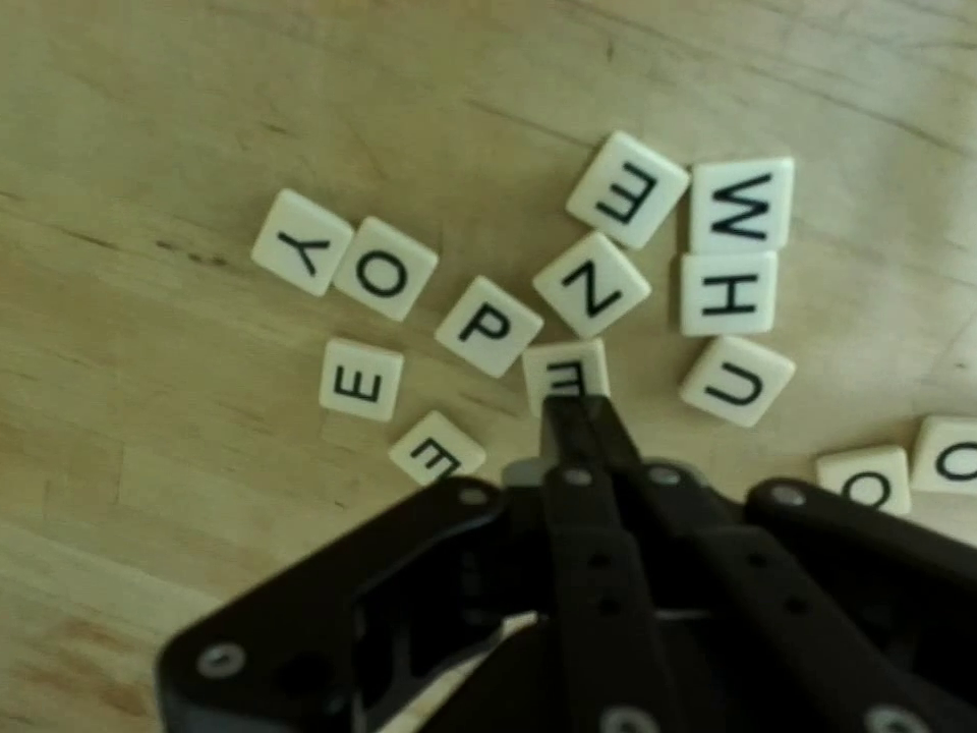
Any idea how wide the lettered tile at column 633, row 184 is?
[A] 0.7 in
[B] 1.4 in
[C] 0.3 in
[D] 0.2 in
A
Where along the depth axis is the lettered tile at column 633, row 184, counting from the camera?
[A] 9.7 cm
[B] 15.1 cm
B
